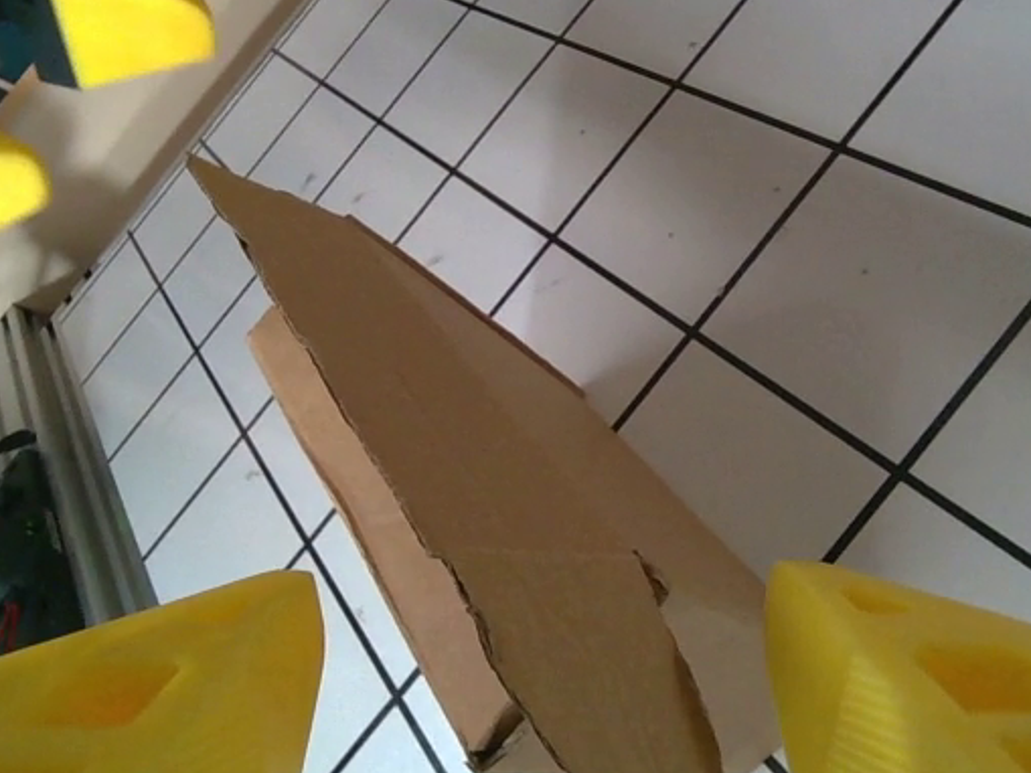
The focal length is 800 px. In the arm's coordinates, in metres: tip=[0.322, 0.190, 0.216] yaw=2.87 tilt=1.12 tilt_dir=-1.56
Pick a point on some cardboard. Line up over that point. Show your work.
Cardboard: at (578, 620)
Going straight down, the gripper lands at: (699, 672)
Error right in the picture ~ -0.010 m
Error up in the picture ~ 0.006 m
Picture right, in the arm's axes = (cos(yaw), sin(yaw)) = (cos(2.87), sin(2.87)) = (-0.963, 0.268)
Picture up, in the arm's axes = (-sin(yaw), cos(yaw)) = (-0.268, -0.963)
Move = error right * picture right + error up * picture up = -0.010 * (-0.963, 0.268) + 0.006 * (-0.268, -0.963) = (0.008, -0.008) m
New position = tip + move = (0.322, 0.190) + (0.008, -0.008) = (0.330, 0.182) m
Distance to move = sqrt(0.008**2 + (-0.008)**2) = 0.011 m
Lined up before the move (within 0.02 m)? 0.011 < 0.02, so yes
